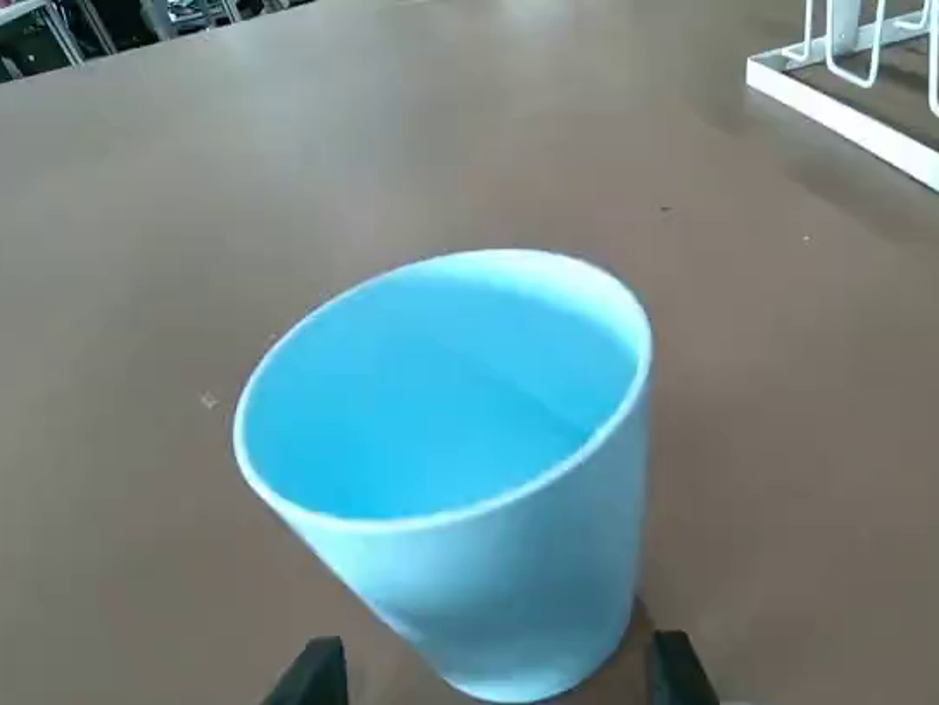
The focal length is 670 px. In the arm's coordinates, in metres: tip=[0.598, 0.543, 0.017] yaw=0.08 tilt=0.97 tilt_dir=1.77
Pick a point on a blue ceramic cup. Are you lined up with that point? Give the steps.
Blue ceramic cup: at (542, 572)
Going straight down, the gripper lands at: (515, 675)
Gap right in the picture ≈ 0.017 m
Gap up in the picture ≈ -0.012 m (as if seen from straight overhead; perspective puts the point's pixel above the landing spot)
Picture right, in the arm's axes = (cos(yaw), sin(yaw)) = (cos(0.08), sin(0.08)) = (0.997, 0.080)
Picture up, in the arm's axes = (-sin(yaw), cos(yaw)) = (-0.080, 0.997)
Move = gap right × picture right + gap up × picture up = 0.017 × (0.997, 0.080) + (-0.012) × (-0.080, 0.997) = (0.018, -0.011) m
New position = tip + move = (0.598, 0.543) + (0.018, -0.011) = (0.616, 0.532) m
Length of the move = √(0.018² + (-0.011)²) = 0.021 m
Lined up (within 0.02 m)? 0.021 ≥ 0.02, so no
